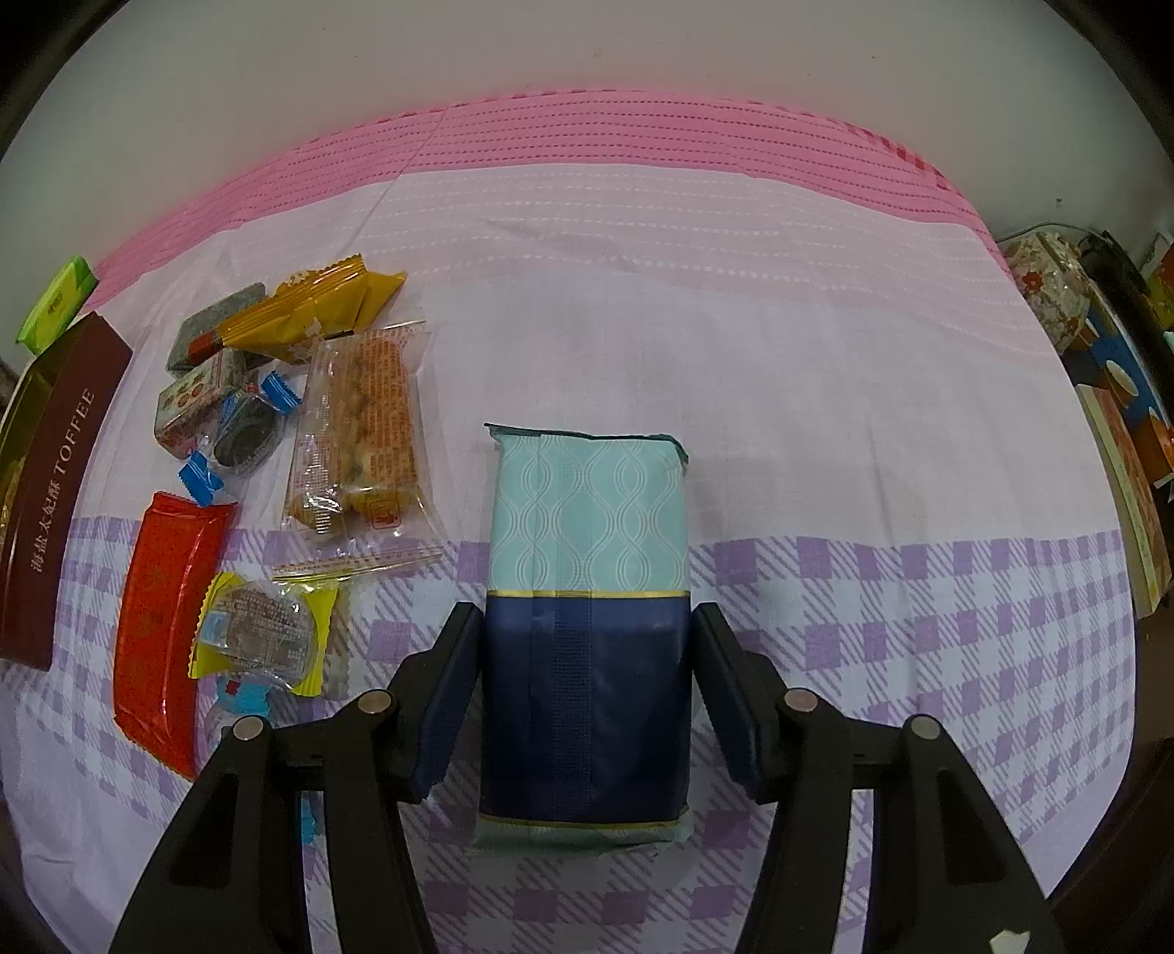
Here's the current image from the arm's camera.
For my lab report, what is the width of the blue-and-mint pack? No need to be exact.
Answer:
It's about 5 cm across.
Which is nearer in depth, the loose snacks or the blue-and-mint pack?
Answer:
Should be the blue-and-mint pack.
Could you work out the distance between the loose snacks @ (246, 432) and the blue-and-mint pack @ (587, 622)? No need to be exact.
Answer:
14 cm or so.
